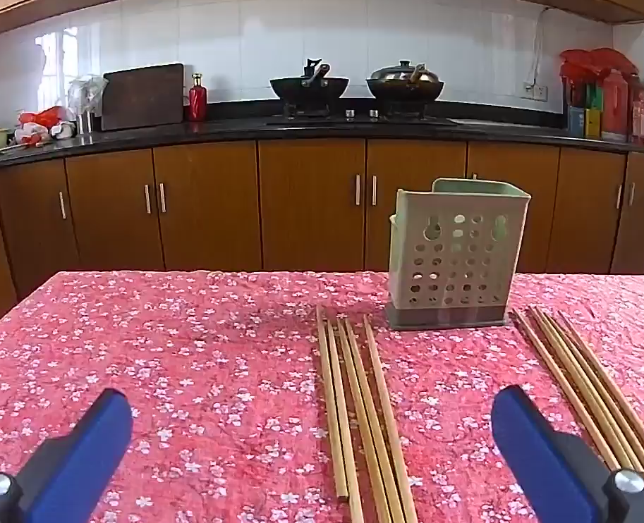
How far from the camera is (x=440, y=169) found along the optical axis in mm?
1571

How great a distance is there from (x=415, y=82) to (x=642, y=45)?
57.33 inches

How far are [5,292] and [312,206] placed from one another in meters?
1.418

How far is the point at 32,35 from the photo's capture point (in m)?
1.768

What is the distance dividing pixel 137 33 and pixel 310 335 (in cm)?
207.7

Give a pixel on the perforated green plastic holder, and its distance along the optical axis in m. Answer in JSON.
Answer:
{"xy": [453, 256], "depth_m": 0.419}

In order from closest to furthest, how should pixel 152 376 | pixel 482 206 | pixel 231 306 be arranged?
pixel 152 376, pixel 482 206, pixel 231 306

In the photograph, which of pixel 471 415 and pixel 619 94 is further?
pixel 619 94

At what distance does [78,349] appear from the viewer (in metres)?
0.392

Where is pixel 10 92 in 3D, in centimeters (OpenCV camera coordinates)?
(-176.6, -97.9, 186.3)

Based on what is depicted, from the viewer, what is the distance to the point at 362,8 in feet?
6.108

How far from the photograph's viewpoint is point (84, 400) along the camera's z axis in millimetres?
320

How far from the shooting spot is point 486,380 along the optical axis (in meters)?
0.359

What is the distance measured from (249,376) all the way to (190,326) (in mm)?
116

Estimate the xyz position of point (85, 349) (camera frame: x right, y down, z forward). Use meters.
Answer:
(-0.244, 0.090, 0.395)

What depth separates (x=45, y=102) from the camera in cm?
190.6

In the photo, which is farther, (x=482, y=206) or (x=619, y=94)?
(x=619, y=94)

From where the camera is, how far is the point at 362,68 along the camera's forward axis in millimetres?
1964
